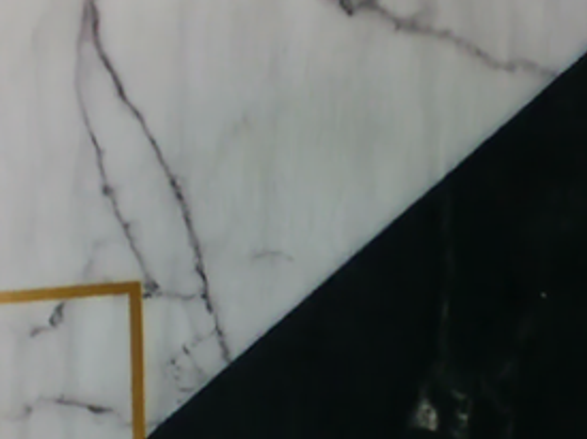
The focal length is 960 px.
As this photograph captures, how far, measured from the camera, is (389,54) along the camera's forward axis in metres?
0.423

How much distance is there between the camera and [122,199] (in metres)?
0.414

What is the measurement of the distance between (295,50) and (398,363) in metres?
0.144

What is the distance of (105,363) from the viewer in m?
0.414

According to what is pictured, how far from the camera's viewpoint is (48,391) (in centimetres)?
41.2

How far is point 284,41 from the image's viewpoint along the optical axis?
0.419 metres

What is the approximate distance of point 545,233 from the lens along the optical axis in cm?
42.9

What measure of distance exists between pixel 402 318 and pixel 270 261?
0.064 metres

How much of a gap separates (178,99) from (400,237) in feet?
0.372

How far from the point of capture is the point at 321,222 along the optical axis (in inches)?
16.60

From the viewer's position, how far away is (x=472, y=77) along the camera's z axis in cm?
42.6

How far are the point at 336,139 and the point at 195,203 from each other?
0.221ft

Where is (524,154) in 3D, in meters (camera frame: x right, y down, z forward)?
(0.102, -0.029, 0.428)

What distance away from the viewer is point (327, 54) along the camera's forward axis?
1.380ft

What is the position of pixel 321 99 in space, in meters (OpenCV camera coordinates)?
(0.012, -0.052, 0.421)

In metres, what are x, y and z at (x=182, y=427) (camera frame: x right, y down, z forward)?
(-0.049, 0.091, 0.418)

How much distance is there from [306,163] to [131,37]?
0.299ft

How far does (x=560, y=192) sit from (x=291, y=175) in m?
0.120
